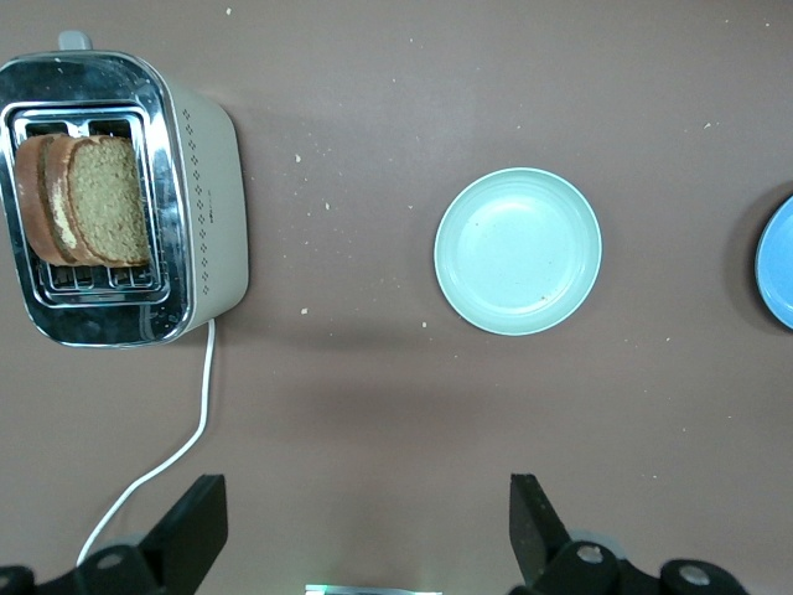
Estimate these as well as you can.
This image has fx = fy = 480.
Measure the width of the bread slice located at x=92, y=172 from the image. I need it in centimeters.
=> 7.2 centimetres.
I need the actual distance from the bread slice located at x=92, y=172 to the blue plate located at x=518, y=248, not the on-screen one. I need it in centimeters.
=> 43.8 centimetres.
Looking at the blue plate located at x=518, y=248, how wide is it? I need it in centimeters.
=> 19.7 centimetres.
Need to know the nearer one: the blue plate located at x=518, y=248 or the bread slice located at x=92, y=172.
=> The bread slice.
